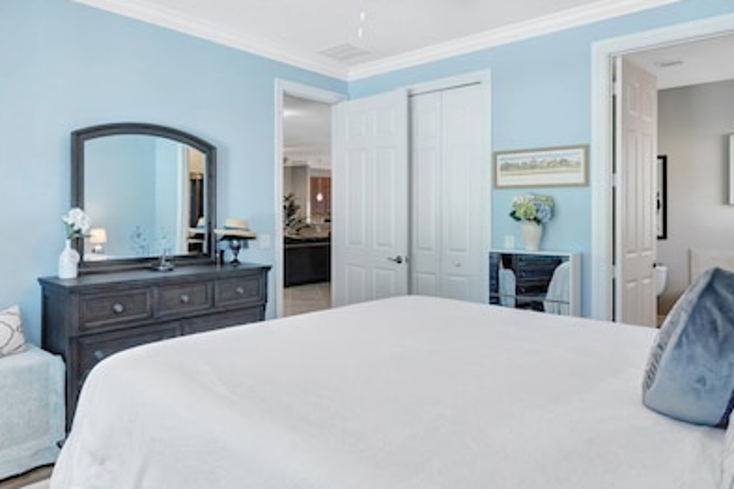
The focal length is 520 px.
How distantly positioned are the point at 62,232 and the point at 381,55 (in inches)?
116

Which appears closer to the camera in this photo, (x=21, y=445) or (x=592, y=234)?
(x=21, y=445)

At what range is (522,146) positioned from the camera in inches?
158

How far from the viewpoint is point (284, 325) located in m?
2.03

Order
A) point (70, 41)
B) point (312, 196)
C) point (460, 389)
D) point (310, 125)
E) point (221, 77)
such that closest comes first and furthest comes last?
1. point (460, 389)
2. point (70, 41)
3. point (221, 77)
4. point (310, 125)
5. point (312, 196)

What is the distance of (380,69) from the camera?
15.5ft

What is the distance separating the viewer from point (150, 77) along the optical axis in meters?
3.28

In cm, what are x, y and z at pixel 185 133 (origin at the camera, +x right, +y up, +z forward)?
(-128, 78, 349)

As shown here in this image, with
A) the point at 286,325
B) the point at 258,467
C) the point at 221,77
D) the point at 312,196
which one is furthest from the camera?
the point at 312,196

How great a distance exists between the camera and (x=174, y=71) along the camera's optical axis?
3.43 m

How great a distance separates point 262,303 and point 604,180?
2413mm

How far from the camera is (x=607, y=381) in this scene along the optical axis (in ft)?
5.05

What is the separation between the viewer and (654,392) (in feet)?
4.28

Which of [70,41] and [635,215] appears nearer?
[70,41]

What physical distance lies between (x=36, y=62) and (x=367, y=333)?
7.91 ft

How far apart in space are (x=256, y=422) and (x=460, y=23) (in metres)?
3.45

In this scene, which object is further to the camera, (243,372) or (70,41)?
(70,41)

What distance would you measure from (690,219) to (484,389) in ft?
19.2

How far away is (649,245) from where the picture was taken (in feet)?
14.2

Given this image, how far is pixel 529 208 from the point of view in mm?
3853

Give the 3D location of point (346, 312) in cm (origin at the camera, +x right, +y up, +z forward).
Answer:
(-11, -30, 233)

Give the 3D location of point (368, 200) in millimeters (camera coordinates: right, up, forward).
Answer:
(-18, 380, 4547)

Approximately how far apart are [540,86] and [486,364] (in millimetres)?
2852
